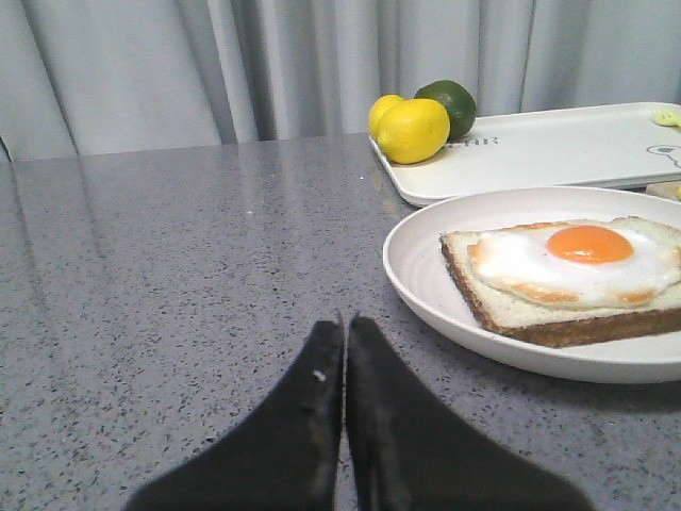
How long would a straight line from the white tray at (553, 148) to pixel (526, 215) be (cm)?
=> approx. 22.0 cm
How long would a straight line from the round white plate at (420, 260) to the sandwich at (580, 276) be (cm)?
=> approx. 9.4 cm
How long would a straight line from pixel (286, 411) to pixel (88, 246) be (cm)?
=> approx. 38.7 cm
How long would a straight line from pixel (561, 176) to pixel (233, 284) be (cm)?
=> approx. 31.1 cm
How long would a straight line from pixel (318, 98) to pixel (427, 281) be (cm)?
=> approx. 47.7 cm
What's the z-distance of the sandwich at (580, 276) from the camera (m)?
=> approx. 0.257 m
